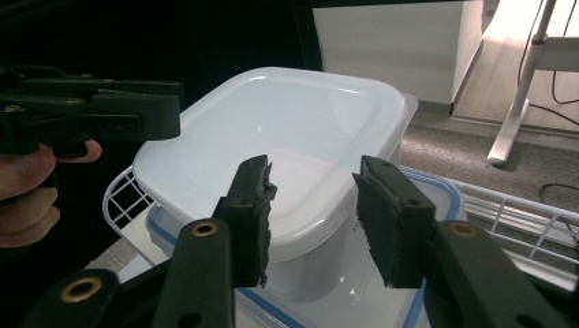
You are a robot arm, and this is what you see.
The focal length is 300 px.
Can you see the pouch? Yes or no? No
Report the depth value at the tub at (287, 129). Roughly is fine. 15 cm
